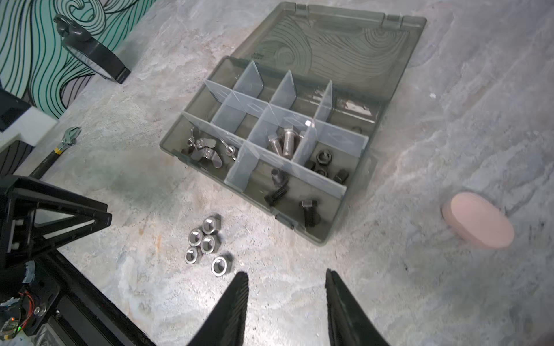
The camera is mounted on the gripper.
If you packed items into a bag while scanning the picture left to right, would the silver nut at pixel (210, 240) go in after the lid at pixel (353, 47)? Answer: no
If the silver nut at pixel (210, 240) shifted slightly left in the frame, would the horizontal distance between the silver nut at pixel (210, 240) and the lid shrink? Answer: no
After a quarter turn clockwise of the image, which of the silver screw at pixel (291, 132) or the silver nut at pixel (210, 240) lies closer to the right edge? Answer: the silver screw
